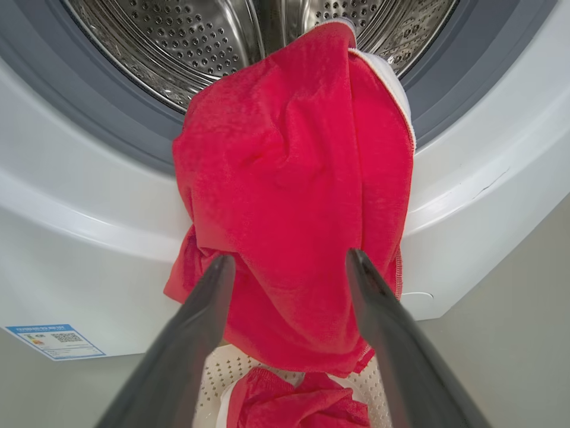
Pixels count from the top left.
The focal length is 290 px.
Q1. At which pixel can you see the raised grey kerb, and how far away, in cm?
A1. Raised grey kerb not found.

Q2. Camera-to-steel drum at pixel column 186, row 48 range in cm?
A2. Approx. 45.3 cm.

